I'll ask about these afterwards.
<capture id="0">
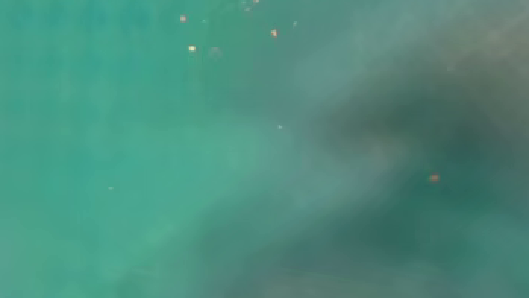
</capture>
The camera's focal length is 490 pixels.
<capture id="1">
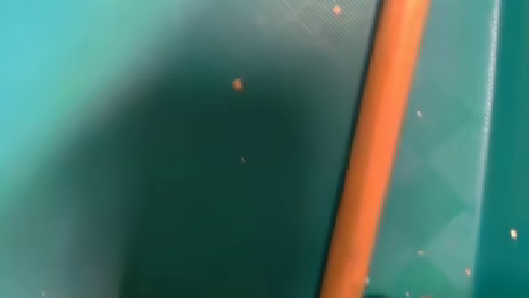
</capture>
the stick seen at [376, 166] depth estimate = 0.093m
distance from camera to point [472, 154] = 0.094m
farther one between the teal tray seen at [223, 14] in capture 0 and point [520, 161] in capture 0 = The teal tray seen at [223, 14] in capture 0
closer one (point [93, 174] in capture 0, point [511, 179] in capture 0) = Point [511, 179] in capture 0
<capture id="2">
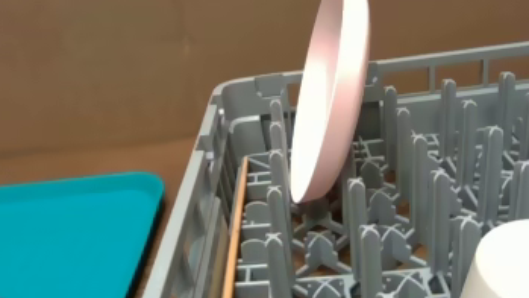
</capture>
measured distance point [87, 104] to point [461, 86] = 0.453m
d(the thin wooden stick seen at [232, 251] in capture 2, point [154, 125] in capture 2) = 0.315m
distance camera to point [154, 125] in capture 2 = 0.644m
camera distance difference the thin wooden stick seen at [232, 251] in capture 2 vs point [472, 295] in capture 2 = 0.165m
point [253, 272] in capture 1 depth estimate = 0.097m
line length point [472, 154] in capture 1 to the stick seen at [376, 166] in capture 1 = 0.019m
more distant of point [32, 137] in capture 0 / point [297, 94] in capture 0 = Point [32, 137] in capture 0
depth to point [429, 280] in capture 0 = 0.145m
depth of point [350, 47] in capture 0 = 0.149m
